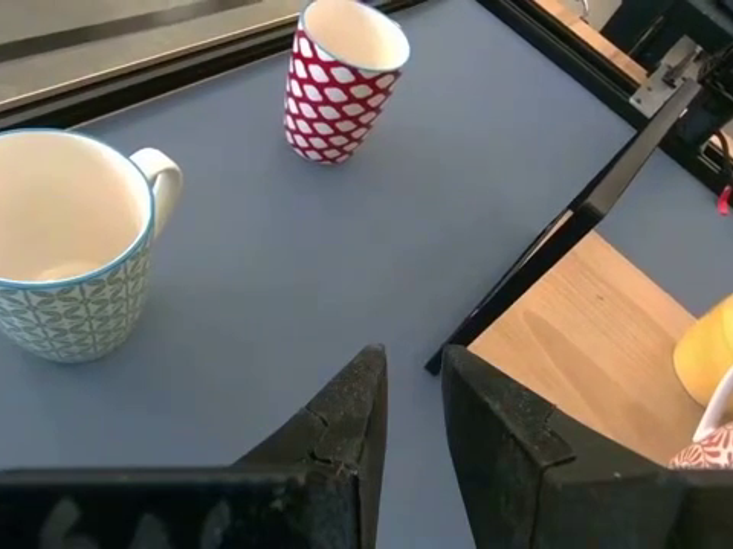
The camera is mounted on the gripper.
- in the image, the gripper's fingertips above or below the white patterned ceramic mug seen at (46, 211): below
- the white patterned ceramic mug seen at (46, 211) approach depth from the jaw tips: 153 millimetres
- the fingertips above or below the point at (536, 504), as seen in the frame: above
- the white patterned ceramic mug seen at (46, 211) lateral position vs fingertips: left by 178 millimetres
